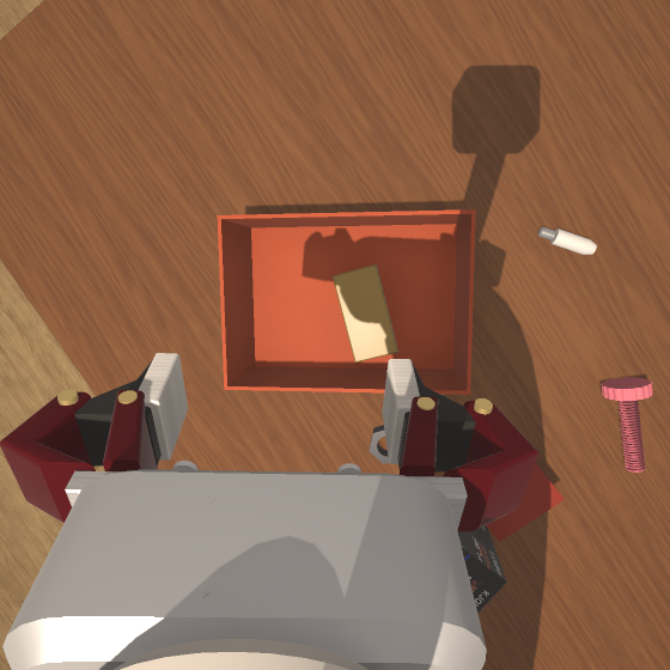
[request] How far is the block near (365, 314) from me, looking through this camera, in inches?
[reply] 18 in
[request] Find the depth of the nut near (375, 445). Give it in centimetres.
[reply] 47 cm
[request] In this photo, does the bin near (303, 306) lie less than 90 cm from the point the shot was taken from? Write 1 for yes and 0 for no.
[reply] 1
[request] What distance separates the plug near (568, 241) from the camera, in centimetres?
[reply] 43 cm
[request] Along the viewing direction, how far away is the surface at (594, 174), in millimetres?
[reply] 432 mm
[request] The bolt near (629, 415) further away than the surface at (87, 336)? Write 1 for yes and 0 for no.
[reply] 0
